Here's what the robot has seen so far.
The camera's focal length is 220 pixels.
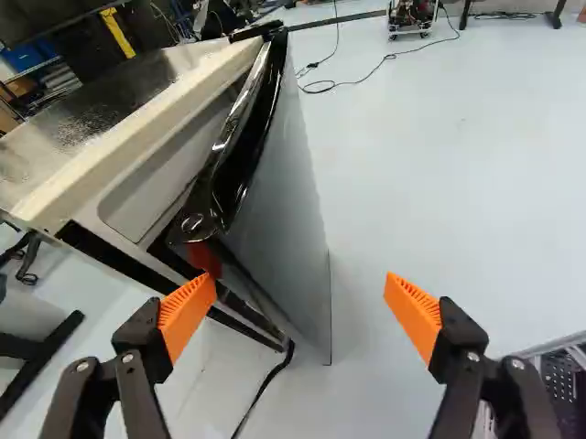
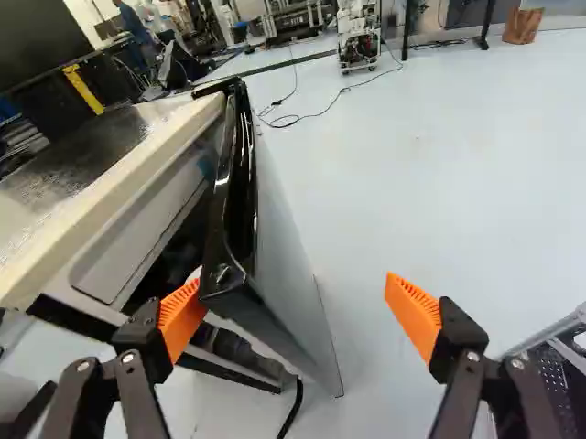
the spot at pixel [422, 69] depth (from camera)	238 cm
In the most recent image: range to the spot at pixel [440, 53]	263 cm
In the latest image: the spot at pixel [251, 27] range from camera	550 cm
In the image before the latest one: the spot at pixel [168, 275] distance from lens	31 cm
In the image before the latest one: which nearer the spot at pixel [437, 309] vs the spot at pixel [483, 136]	The spot at pixel [437, 309]
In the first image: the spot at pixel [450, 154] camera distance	124 cm
